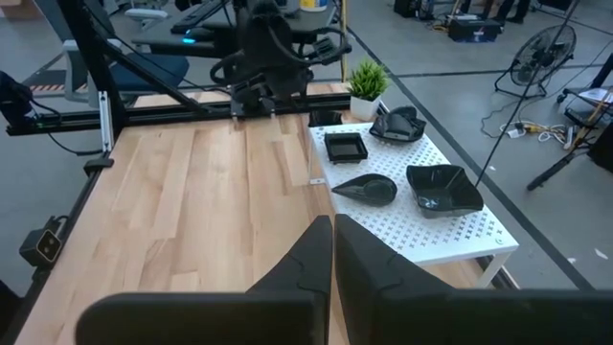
Q1. Work out whether the small square plate @ <346, 147> or pixel <587, 17> is the more distant one. Tell me briefly.
A1. Pixel <587, 17> is further away.

Q2. Distance between pixel <587, 17> and the small square plate @ <346, 147> please
Tell me briefly.
A2. I'd say 583 cm.

Q3. Checking: how far is pixel <609, 126> from my camera right now? Tell me briefly.
A3. 204 cm.

Q4. Camera-to-pixel <249, 240> range? Tell me briefly.
A4. I'd say 57 cm.

Q5. How far is pixel <543, 200> from where the picture was taken? Tell me briefly.
A5. 189 cm, roughly.

